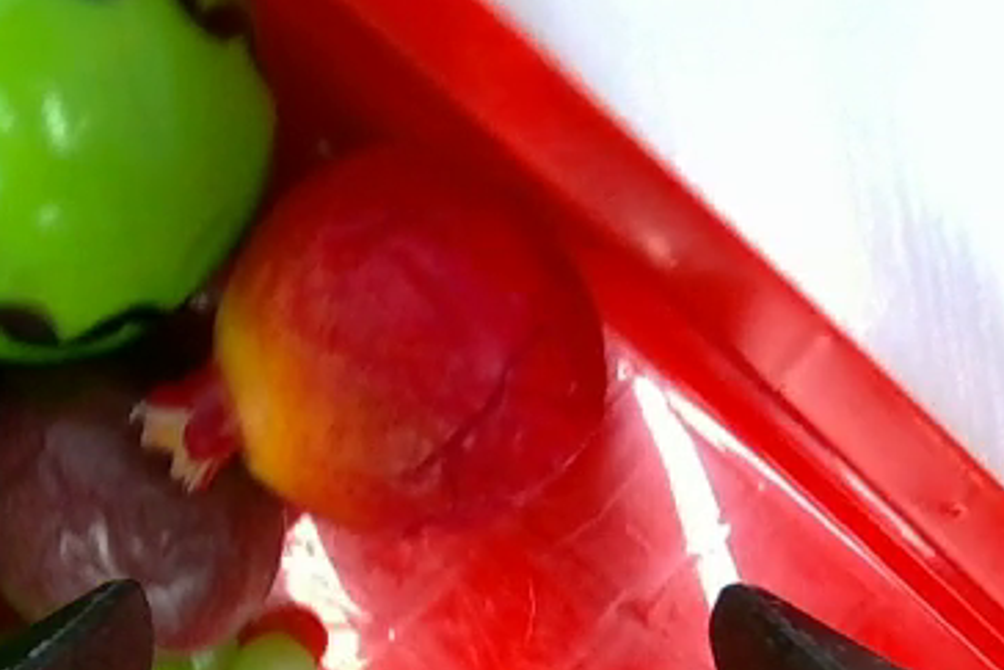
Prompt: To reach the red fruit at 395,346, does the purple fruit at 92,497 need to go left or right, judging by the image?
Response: right

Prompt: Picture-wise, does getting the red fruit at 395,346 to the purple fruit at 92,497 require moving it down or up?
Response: down

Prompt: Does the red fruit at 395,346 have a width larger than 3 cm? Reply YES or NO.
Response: YES

